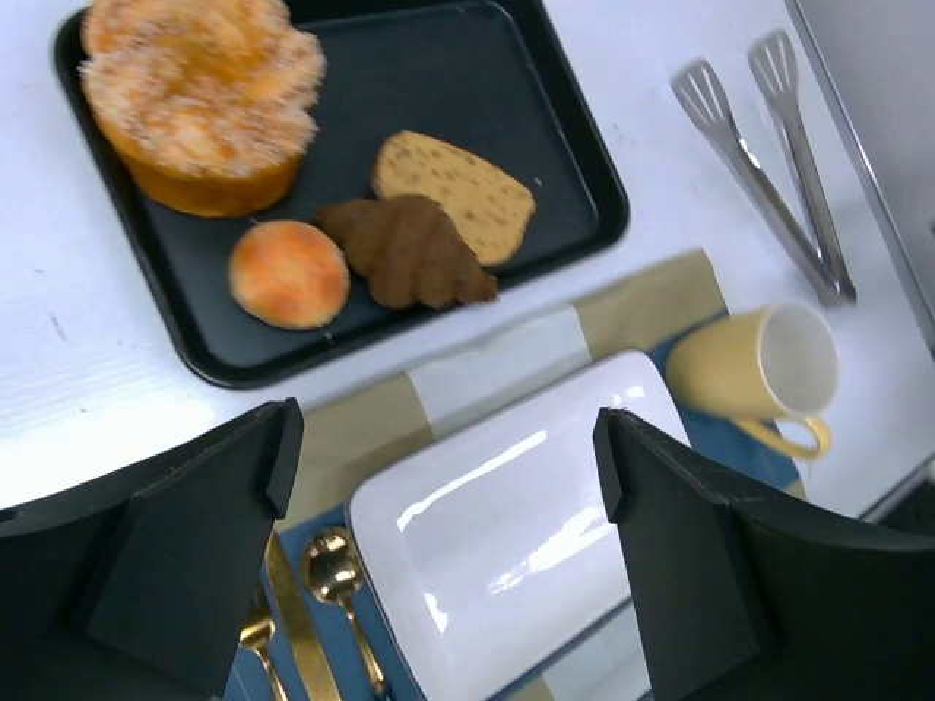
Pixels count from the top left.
Operator: Does the hand's line of travel pass the black tray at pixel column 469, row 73 at a distance of 5 cm or less? (Y/N)
Robot: N
Operator: Distance the end effector must still advance to draw level with the plate at pixel column 488, row 544? Reply in plain English.
Robot: The forward offset of the plate at pixel column 488, row 544 from the gripper's fingertips along the approach axis is 5.8 cm.
Operator: gripper to the dark brown lumpy bread at pixel column 401, row 241: go left or go right? Reply in plain English.
Robot: In this image, the dark brown lumpy bread at pixel column 401, row 241 sits on the gripper's left.
Operator: how far do I still have to push forward to be even with the dark brown lumpy bread at pixel column 401, row 241
Reply in plain English.
Robot: Measured along the approach axis, the fingertips are short of the dark brown lumpy bread at pixel column 401, row 241 by 17.7 cm.
Operator: Along the gripper's forward direction, how far do the fingertips have left to the black tray? Reply in plain English.
Robot: Depth-wise, along the approach, the black tray lies in front of the fingers by 36.7 cm.
Operator: teleop check: sideways distance from claw to the plate at pixel column 488, row 544? Reply in plain English.
Robot: To be in line with the plate at pixel column 488, row 544, the fingertips should slide 1.9 cm to the right.
